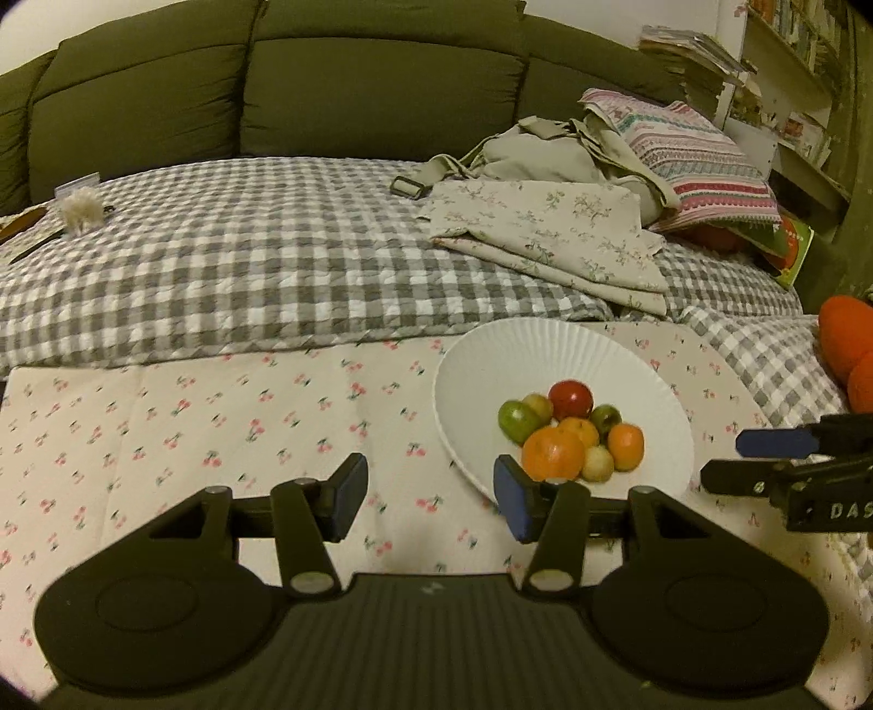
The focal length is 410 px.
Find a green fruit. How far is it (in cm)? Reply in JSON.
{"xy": [516, 418], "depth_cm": 28.2}
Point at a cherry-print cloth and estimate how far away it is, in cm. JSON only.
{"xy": [101, 449], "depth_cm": 23.9}
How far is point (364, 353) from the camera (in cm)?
35.0
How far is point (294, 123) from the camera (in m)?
0.65
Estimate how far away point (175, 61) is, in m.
0.53
